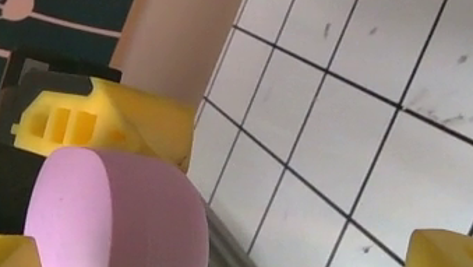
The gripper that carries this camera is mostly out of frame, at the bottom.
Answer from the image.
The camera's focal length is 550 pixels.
<question>With respect to the gripper, is the case seen at [120, 245] located on the left or on the right?</question>
<answer>left</answer>
<question>depth from camera for the case seen at [120, 245]
I need it in inches. No need to be exact.</question>
<answer>approximately 4 inches</answer>
